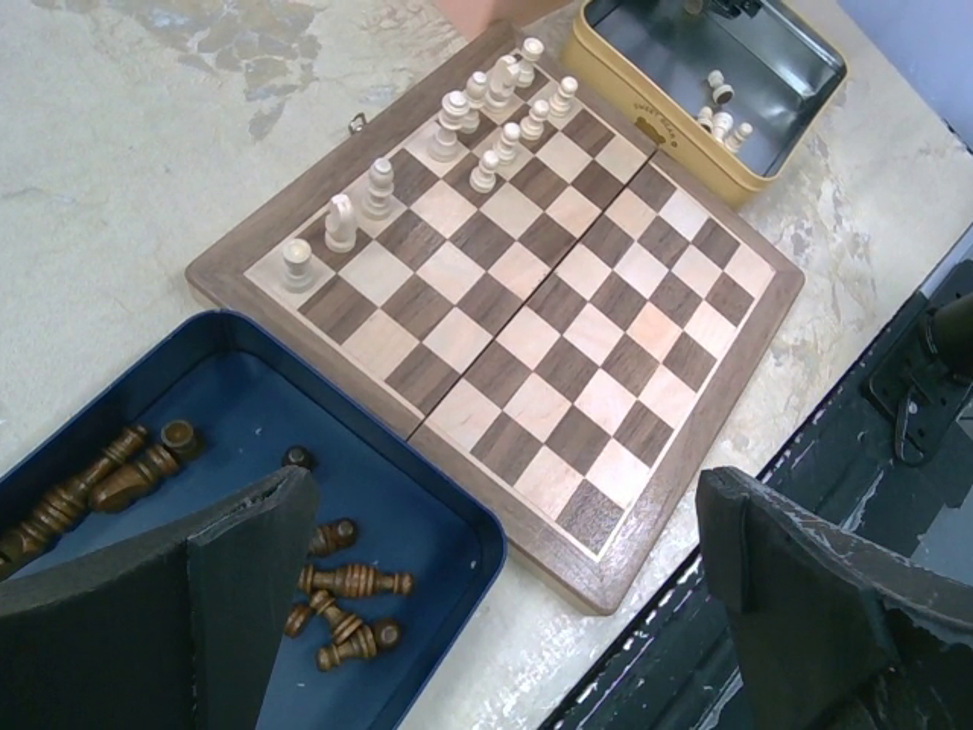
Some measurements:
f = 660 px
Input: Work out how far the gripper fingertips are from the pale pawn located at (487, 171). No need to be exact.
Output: About 284 millimeters
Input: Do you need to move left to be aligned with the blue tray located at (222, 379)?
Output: Yes
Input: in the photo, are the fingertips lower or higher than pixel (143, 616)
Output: Higher
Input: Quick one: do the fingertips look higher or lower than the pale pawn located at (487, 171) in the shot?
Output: Lower
